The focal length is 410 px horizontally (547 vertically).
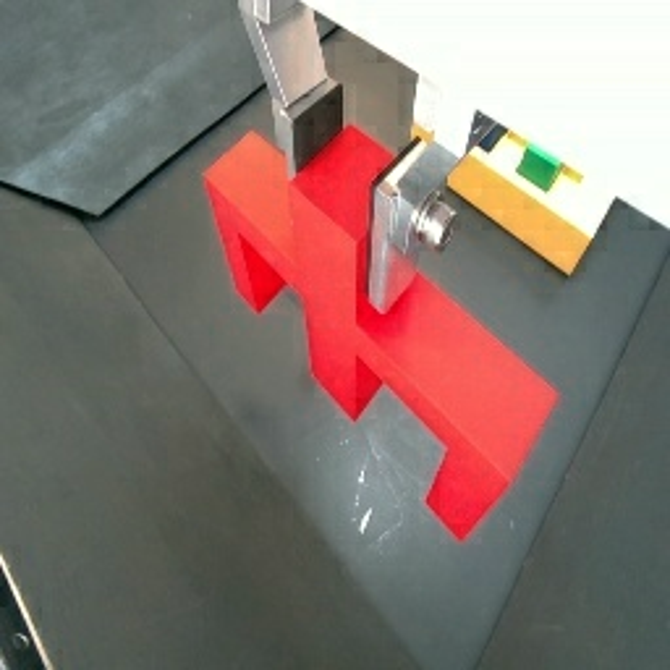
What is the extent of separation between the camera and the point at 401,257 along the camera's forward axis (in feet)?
0.418

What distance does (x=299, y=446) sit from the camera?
15.79 inches

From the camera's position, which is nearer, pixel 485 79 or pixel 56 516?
pixel 485 79

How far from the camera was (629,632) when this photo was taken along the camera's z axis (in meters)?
0.272

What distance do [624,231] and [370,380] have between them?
47.3 cm

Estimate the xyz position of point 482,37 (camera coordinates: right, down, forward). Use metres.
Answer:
(0.026, -0.037, 0.066)

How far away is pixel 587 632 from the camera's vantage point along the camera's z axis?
286 millimetres

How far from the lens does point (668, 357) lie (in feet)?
1.279

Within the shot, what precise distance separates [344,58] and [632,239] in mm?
450

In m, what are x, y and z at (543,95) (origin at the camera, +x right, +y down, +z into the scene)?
(0.034, -0.028, 0.064)

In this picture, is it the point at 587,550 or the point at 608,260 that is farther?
the point at 608,260

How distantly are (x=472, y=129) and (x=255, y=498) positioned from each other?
304 millimetres

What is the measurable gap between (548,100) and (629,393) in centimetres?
41.9

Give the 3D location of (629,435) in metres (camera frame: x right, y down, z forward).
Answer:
(0.270, 0.068, 0.361)

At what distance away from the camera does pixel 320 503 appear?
379 millimetres

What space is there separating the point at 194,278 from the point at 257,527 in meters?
0.250

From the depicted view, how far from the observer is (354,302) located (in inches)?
5.60

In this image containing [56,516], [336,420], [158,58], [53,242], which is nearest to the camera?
[56,516]

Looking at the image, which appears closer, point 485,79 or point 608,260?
point 485,79

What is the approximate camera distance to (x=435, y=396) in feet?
0.448

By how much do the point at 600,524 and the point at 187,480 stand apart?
1.095 feet

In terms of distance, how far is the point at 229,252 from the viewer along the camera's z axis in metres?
0.219

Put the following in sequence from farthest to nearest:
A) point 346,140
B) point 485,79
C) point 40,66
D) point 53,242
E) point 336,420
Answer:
point 40,66
point 53,242
point 336,420
point 346,140
point 485,79
